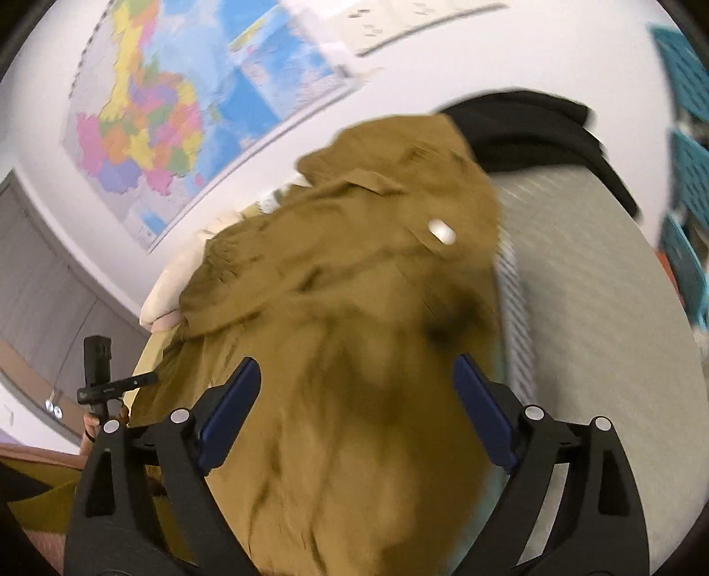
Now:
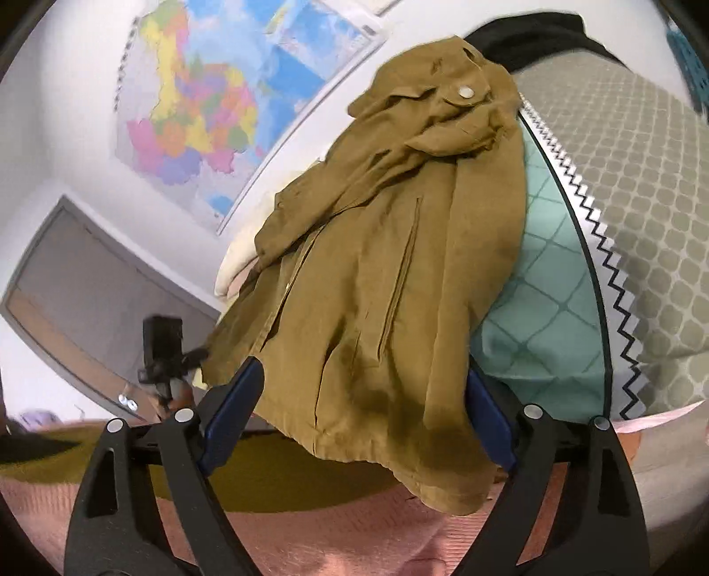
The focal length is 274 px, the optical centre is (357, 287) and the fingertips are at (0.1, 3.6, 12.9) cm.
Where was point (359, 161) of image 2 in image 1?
[298, 258]
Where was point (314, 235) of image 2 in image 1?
[238, 330]
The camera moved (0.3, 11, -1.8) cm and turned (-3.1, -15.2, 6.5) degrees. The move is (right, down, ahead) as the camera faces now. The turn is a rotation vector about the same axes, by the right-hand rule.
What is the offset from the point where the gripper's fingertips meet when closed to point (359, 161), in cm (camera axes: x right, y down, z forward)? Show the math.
Same point in image 1: (298, 258)
Lens distortion: too large to triangulate
Depth ≈ 28.6 cm
Right of the camera ≈ 0.3 cm
Down from the camera ≈ -14.3 cm
Offset = (right, down, depth) − fingertips = (0.3, -14.3, 28.6) − (0.1, 3.6, 12.9) = (0.2, -17.9, 15.7) cm
Would closing now pinch that exact spot? no
